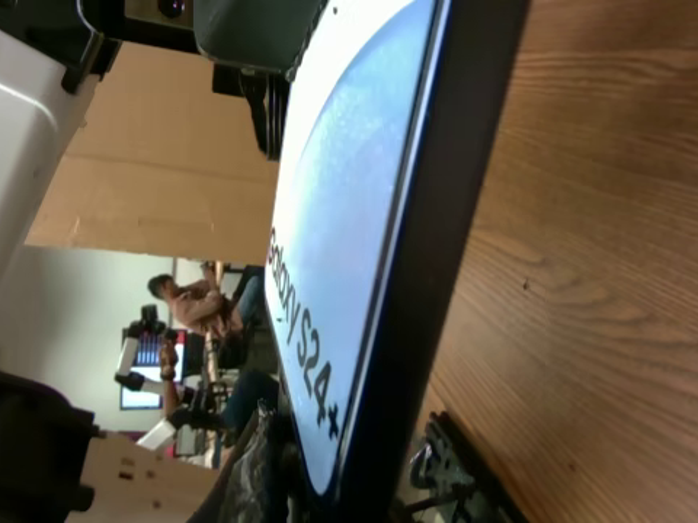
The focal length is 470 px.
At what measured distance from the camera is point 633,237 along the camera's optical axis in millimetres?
340

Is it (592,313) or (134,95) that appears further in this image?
(134,95)

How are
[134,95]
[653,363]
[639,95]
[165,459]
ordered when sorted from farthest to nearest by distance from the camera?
[134,95] > [639,95] > [653,363] > [165,459]

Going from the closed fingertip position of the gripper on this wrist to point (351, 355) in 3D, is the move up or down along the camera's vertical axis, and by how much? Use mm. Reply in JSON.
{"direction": "up", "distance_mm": 24}

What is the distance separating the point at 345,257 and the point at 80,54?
156 millimetres

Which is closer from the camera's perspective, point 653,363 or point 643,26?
point 653,363

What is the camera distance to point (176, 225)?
32.14 inches

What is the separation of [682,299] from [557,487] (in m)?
0.18

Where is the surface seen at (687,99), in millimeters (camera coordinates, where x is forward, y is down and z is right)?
(314, -102, 212)

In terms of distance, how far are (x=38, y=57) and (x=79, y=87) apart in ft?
0.06

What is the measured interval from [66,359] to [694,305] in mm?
4432

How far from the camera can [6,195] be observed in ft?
0.55

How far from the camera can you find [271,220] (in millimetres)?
859

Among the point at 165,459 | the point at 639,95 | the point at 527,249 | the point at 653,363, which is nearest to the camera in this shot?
the point at 165,459

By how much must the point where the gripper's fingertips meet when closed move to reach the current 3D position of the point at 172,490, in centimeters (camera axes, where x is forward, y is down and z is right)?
(16.7, 9.7, -9.3)

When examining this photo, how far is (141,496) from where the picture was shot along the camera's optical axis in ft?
0.81

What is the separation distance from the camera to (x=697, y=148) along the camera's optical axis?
0.31m

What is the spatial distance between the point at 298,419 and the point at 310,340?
13 millimetres

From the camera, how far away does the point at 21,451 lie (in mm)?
219

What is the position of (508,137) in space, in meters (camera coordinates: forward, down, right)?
(0.470, -0.120, 0.153)

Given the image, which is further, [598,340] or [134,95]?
[134,95]

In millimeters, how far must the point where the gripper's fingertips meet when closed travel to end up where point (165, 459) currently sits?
230

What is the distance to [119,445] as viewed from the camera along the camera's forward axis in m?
0.27

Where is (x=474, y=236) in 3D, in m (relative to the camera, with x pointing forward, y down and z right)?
(0.507, -0.027, 0.130)

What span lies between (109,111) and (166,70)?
0.11 meters

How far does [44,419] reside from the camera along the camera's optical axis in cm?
24.0

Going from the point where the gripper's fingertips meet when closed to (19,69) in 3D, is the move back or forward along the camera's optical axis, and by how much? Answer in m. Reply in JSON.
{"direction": "forward", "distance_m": 0.060}
